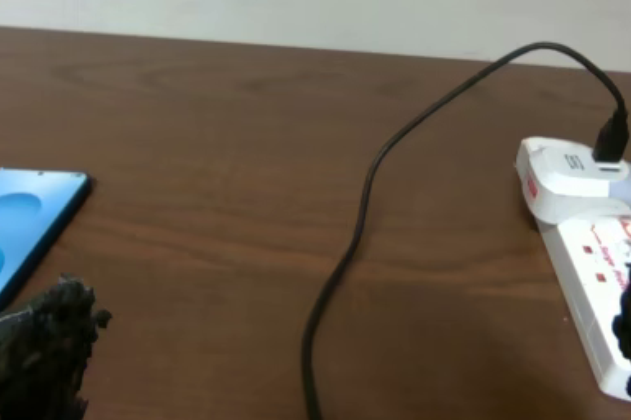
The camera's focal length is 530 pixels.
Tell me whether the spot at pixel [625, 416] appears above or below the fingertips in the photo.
below
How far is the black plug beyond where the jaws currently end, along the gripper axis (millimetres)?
225
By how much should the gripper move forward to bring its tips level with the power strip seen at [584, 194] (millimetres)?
206
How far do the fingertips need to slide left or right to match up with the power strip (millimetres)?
right: 146
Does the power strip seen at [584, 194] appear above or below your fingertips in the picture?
above
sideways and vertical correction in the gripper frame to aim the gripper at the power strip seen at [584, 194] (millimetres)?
right: 146 / down: 96
